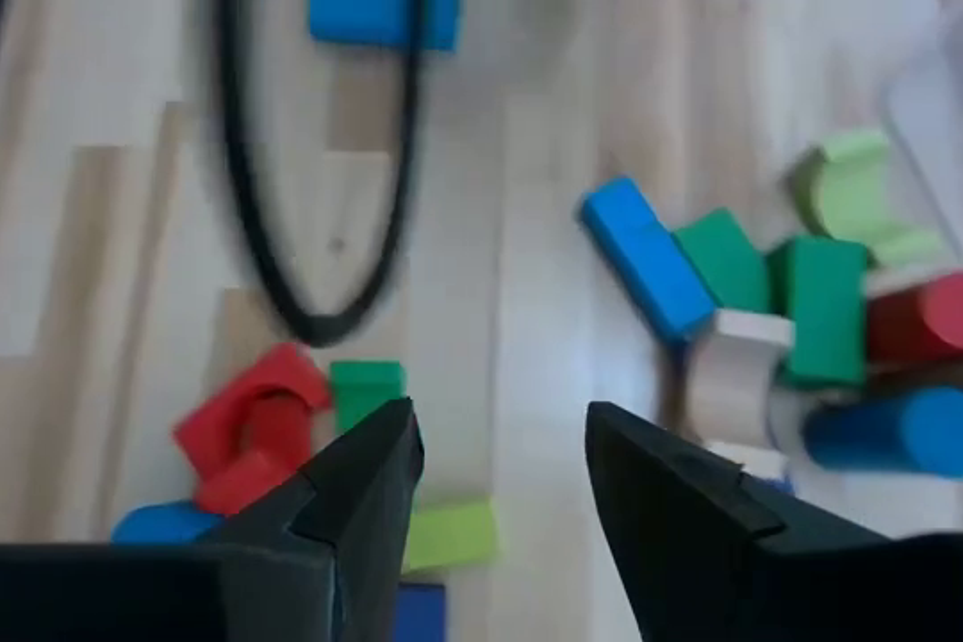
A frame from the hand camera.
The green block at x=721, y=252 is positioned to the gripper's right.
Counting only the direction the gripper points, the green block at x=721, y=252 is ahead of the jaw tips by 15.5 centimetres.
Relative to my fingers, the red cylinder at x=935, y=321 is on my right.
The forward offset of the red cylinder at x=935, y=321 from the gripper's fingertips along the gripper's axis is 9.3 centimetres.
